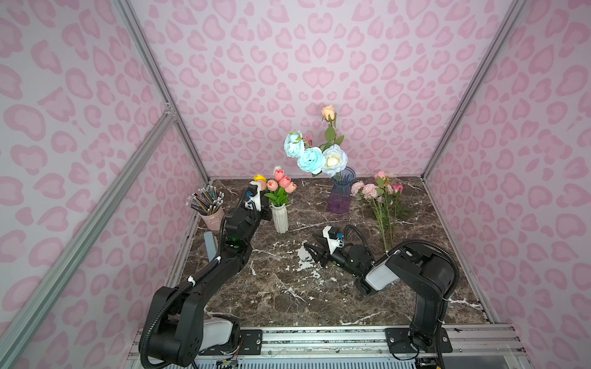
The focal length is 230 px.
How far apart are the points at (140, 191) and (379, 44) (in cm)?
98.5
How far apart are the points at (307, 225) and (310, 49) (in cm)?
69.4
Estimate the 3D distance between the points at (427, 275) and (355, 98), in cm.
73.4
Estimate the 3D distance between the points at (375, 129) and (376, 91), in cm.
17.9
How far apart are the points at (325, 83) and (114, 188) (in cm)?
79.4
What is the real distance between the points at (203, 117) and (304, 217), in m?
0.627
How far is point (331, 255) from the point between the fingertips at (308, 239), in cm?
10.7
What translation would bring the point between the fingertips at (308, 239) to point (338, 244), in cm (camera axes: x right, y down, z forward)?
9.9, 0.5, -7.4
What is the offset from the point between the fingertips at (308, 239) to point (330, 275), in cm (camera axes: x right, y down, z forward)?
8.8, 15.3, 5.6
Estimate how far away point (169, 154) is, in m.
0.971
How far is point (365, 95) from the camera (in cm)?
94.2
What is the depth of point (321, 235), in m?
0.839
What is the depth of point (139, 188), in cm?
80.0
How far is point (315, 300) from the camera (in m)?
0.841
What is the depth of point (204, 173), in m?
1.236
